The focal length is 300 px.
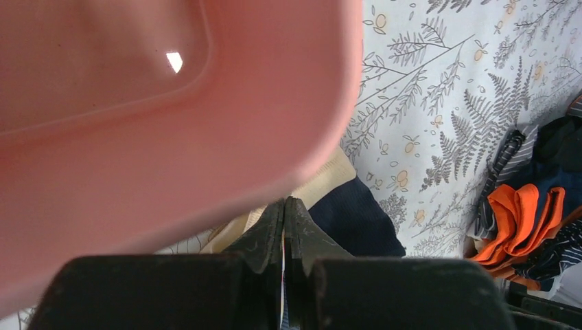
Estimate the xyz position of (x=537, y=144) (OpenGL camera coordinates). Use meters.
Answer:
(0.257, 0.025, -0.306)

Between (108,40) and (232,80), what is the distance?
47 millimetres

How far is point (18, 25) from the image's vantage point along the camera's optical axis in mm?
95

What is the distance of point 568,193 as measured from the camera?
31.1cm

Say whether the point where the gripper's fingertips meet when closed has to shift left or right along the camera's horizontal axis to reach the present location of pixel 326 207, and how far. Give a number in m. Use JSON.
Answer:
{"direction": "right", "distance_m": 0.025}

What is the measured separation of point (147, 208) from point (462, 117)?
0.839ft

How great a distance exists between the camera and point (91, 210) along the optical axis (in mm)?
68

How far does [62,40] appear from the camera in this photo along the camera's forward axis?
10.1cm

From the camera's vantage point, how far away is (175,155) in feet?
0.281

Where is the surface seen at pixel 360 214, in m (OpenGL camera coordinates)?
(0.049, -0.033, -0.212)

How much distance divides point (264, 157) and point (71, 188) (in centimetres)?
5.3

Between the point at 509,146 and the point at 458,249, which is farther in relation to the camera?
the point at 458,249

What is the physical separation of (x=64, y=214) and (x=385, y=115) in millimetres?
181

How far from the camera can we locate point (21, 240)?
0.200ft

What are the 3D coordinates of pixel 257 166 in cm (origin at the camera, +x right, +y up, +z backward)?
(-0.9, 0.1, -7.3)

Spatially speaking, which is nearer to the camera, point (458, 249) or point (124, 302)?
point (124, 302)

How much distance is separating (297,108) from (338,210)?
0.446 feet

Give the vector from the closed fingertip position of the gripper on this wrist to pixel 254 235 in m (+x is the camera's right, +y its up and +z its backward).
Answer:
(-0.009, -0.002, 0.058)

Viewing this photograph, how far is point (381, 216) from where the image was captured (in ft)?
0.716

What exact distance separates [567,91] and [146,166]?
43.5 centimetres

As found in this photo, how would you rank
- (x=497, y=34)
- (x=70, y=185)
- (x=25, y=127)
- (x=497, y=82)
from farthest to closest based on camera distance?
1. (x=497, y=82)
2. (x=497, y=34)
3. (x=25, y=127)
4. (x=70, y=185)

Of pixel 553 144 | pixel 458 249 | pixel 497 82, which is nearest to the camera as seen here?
pixel 497 82

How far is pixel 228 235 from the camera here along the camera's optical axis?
0.164 m

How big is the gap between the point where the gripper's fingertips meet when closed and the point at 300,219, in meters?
0.043

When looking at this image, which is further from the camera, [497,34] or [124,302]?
[497,34]

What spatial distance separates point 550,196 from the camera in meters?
0.304

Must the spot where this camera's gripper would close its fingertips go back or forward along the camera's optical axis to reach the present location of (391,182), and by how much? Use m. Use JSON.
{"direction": "forward", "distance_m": 0.082}
